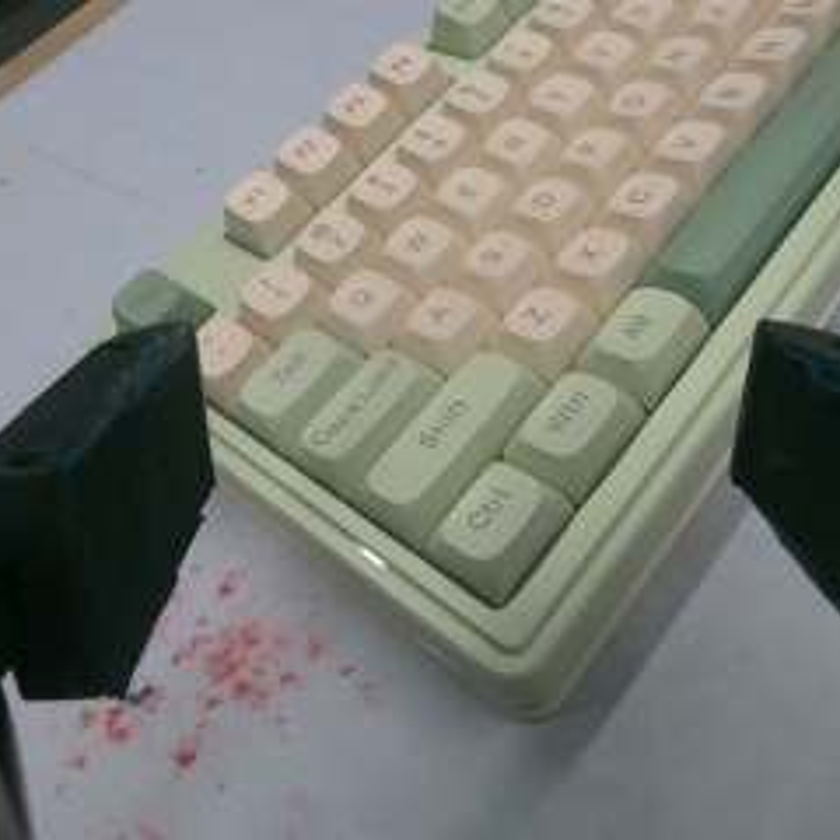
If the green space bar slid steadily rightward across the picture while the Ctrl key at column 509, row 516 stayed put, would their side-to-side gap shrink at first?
no
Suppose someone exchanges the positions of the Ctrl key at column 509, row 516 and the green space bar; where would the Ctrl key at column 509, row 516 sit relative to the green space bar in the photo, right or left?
right
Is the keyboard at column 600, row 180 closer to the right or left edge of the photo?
right
